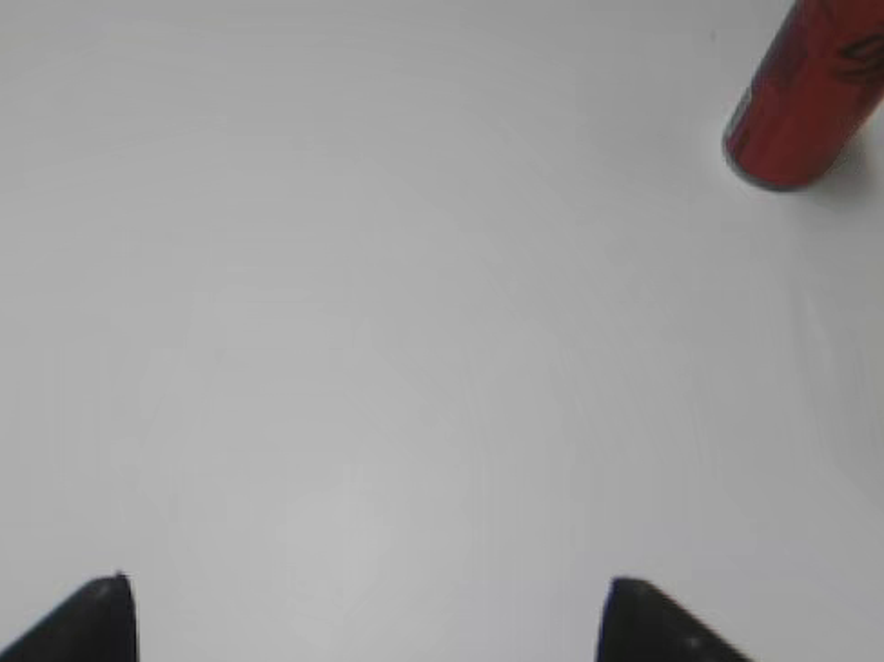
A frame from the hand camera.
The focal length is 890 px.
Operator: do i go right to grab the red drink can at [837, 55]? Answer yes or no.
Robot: Yes
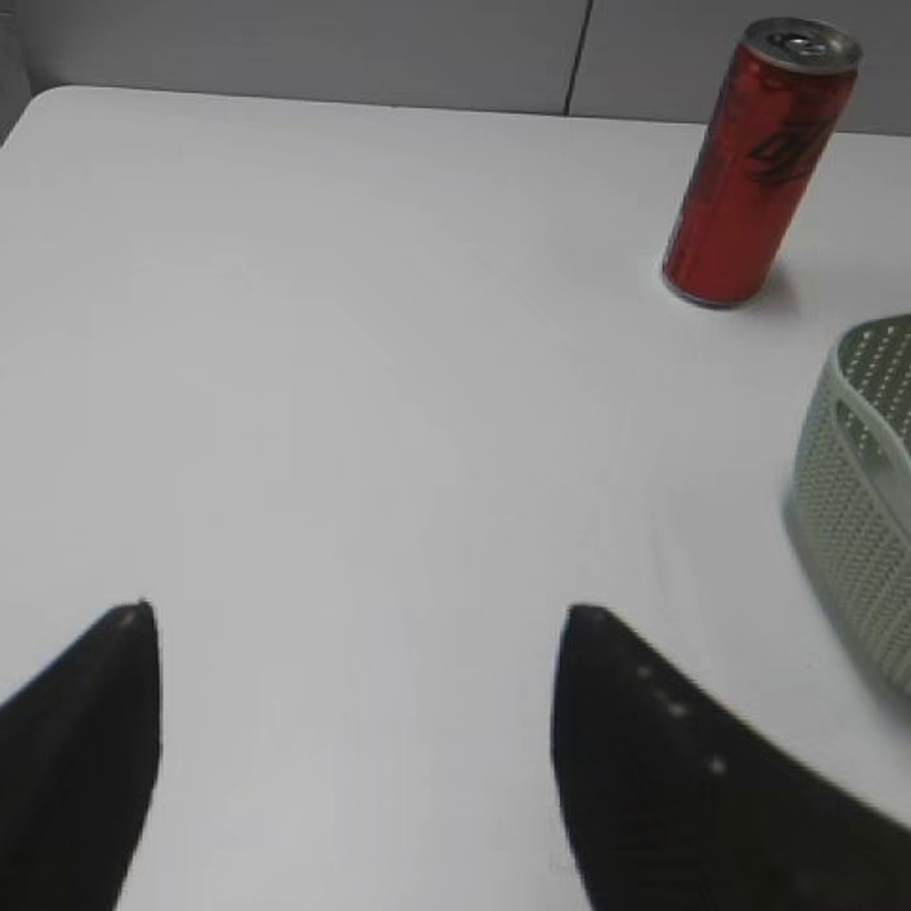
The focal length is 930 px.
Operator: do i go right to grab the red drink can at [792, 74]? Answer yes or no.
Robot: Yes
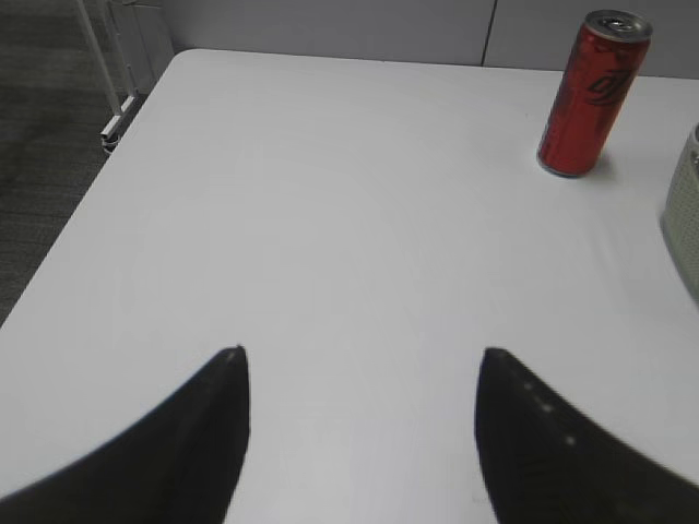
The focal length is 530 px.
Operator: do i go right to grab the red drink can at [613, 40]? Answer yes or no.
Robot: Yes
